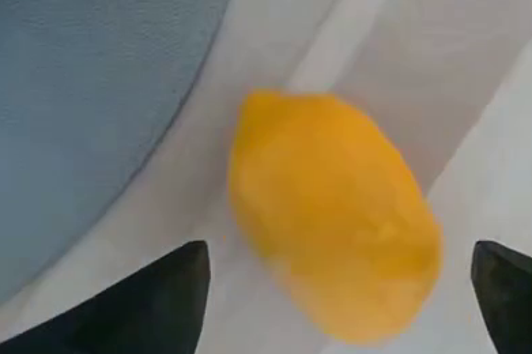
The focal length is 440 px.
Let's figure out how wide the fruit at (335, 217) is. Roughly 45 mm.
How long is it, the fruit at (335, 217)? Roughly 74 mm.
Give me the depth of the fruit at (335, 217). Roughly 110 mm.
